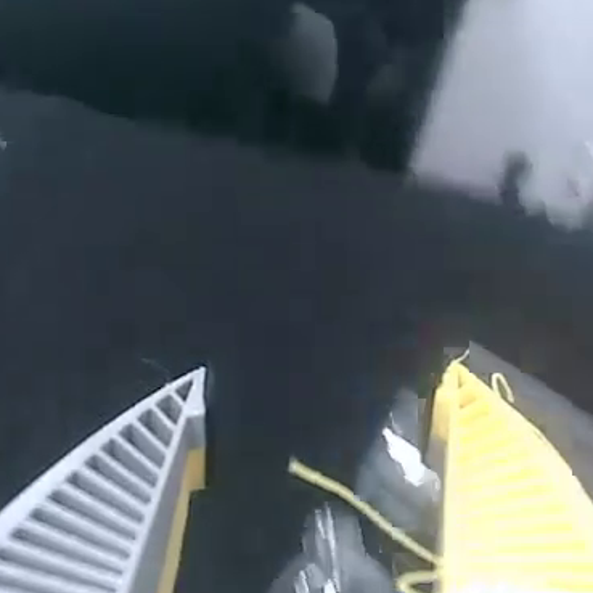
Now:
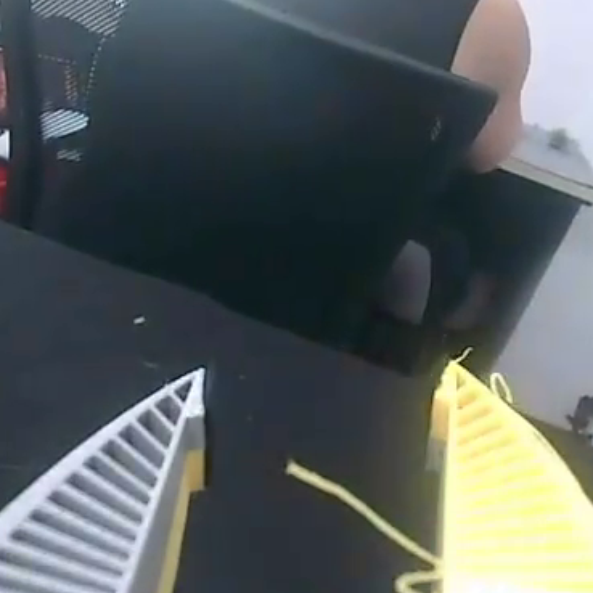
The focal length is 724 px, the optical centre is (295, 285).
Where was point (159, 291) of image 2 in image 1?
[25, 110]
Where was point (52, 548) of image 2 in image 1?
on the gripper
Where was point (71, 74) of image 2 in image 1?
out of view
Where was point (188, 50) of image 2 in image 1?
out of view
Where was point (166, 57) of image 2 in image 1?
out of view
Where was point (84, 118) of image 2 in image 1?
out of view
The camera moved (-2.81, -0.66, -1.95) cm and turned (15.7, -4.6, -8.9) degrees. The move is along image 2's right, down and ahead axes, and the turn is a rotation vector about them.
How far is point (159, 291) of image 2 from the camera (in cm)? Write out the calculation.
Match in image 1: (25, 110)
Lens distortion: small
Without the rotation = (25, 110) rotated by (-15.7, 4.6, 8.9) degrees = (111, 280)
Parallax in x = 111 − 159 = -48 px
Pixels from centre = 111 − 295 = -184 px
Depth = (focal length × move right − pixels from centre × move ahead) ÷ parallax = (724 × (-2.81) − (-184) × (-1.95)) ÷ (-48) = (-2034.44 − 358.8) ÷ (-48) = -2393.24 ÷ (-48) = 49.9 cm
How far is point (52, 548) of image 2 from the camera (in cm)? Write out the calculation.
Match in image 1: it moves with the camera, so can't triangulate
Depth ≈ 8.7 cm
